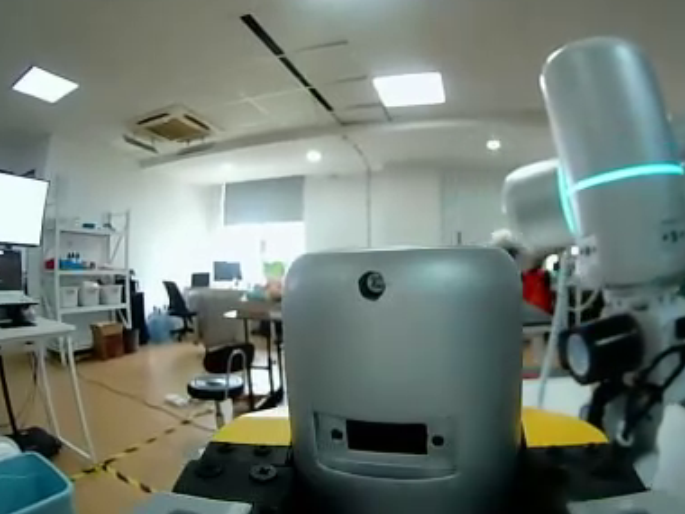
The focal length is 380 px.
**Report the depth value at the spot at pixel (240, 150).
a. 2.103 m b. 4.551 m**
b.

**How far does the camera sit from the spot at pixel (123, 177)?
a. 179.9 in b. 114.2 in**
a.

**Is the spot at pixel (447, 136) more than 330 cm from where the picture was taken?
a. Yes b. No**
a.

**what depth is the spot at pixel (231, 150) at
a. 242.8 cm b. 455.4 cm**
b.

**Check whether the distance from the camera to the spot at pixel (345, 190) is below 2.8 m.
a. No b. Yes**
a.

